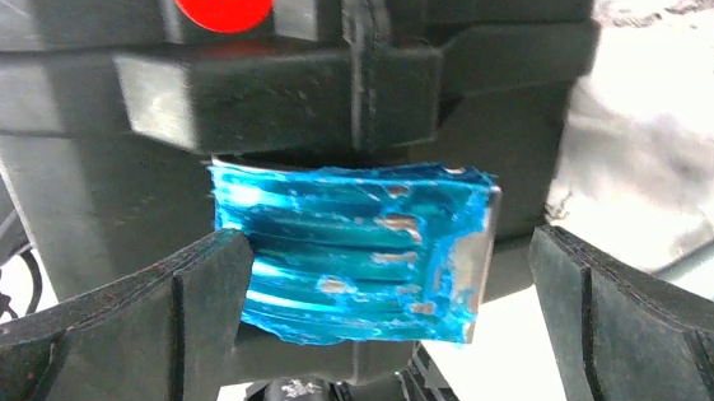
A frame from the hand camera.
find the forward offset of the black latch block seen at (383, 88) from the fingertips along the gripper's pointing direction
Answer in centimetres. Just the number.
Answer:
1.9
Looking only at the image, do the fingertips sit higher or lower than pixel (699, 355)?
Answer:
Higher
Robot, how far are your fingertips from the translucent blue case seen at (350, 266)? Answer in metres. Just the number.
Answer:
0.014
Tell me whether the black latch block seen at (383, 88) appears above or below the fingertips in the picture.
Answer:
Above
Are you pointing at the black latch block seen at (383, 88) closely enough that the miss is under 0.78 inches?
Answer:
No
